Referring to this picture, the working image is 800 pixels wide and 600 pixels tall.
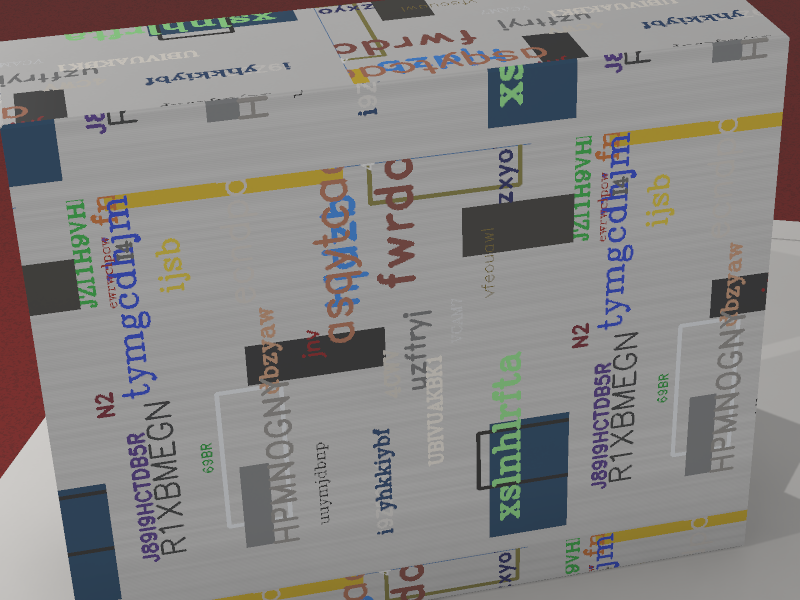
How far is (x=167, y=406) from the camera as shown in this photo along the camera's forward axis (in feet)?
1.487

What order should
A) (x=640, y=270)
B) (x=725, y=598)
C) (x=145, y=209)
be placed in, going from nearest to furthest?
(x=145, y=209), (x=640, y=270), (x=725, y=598)

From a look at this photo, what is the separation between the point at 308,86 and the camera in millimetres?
421

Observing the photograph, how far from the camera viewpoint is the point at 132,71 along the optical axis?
17.03 inches

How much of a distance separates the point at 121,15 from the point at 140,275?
1.532 m

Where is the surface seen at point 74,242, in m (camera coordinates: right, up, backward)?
(-0.080, 0.014, -0.424)

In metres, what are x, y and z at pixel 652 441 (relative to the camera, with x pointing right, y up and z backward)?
(0.073, -0.041, -0.496)

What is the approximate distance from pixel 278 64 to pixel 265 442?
0.103 m

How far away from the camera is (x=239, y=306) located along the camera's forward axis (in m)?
0.444

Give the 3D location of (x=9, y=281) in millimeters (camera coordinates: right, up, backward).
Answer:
(-316, 15, -1390)

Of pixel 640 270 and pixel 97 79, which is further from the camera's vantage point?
pixel 640 270

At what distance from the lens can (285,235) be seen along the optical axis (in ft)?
1.432

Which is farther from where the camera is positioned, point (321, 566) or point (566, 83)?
point (321, 566)

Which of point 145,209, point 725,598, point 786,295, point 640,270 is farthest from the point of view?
point 786,295

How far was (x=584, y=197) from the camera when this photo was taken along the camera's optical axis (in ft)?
1.479

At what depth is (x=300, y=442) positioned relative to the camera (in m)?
0.468

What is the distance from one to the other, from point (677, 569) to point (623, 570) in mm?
16

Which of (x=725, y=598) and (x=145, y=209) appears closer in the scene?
(x=145, y=209)

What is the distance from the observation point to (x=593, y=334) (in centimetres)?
47.3

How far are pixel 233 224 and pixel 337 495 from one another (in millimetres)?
91

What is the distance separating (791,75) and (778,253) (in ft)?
3.521

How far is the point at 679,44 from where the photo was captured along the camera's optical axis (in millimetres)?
438

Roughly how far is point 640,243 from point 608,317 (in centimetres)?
2.3
